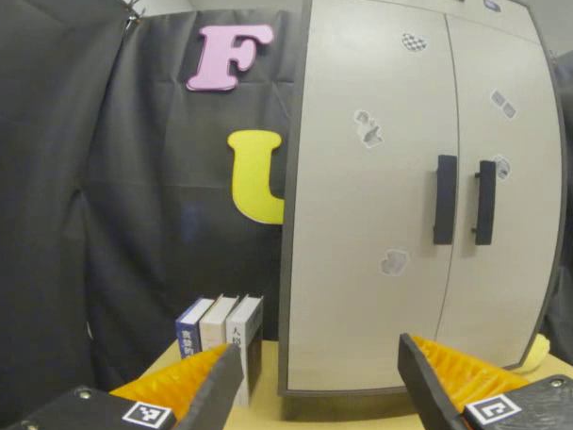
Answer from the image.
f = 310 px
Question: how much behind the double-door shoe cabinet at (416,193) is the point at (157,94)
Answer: 487 mm.

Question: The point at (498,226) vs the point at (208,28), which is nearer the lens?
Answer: It's the point at (498,226).

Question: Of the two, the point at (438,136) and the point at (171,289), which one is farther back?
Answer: The point at (171,289) is further.

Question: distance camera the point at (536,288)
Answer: It's 419 mm away.

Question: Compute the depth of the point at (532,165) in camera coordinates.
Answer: The camera is 402 mm from the point at (532,165).

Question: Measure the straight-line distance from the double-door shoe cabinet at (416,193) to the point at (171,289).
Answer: They're about 832 mm apart.

